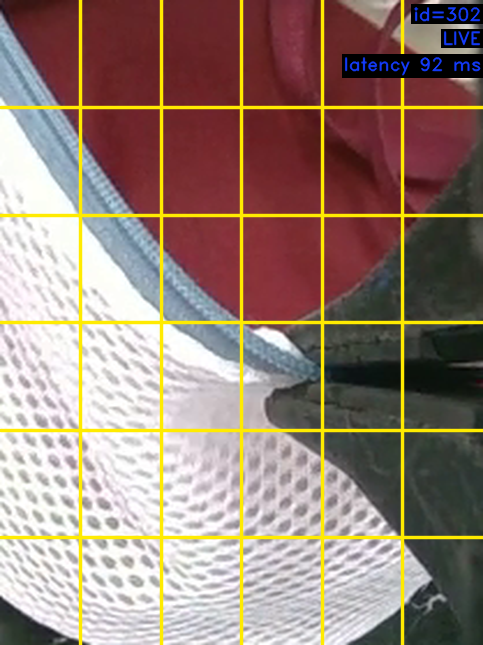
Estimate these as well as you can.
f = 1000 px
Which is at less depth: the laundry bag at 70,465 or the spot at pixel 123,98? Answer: the laundry bag at 70,465
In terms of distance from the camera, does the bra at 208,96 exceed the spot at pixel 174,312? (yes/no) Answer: yes
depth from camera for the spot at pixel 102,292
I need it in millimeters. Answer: 134 mm
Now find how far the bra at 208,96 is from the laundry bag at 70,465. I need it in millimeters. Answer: 103 mm
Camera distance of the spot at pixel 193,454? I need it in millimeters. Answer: 146 mm
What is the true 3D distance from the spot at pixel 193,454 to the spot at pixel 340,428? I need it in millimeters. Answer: 39 mm
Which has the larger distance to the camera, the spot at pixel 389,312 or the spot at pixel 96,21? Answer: the spot at pixel 96,21
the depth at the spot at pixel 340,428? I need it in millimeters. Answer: 112 mm
